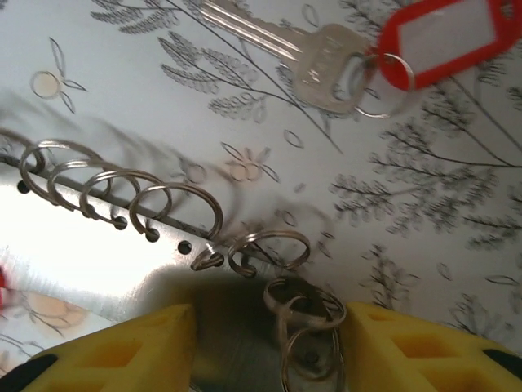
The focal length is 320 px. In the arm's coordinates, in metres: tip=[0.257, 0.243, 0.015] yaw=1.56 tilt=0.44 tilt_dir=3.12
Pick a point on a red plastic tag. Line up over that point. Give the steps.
Red plastic tag: pixel (444, 37)
Where the gripper would land: (267, 315)
Offset right in the picture ≈ 0.052 m
Offset up in the picture ≈ 0.081 m
Picture right, in the arm's axes = (cos(yaw), sin(yaw)) = (cos(1.56), sin(1.56)) = (0.011, 1.000)
Picture up, in the arm's axes = (-sin(yaw), cos(yaw)) = (-1.000, 0.011)
Move = offset right × picture right + offset up × picture up = 0.052 × (0.011, 1.000) + 0.081 × (-1.000, 0.011) = (-0.080, 0.053) m
Target = tip + move = (0.257, 0.243) + (-0.080, 0.053) = (0.177, 0.296) m
Distance to move = √((-0.080)² + 0.053²) = 0.096 m
Lined up before moving (within 0.02 m)? 0.096 ≥ 0.02, so no
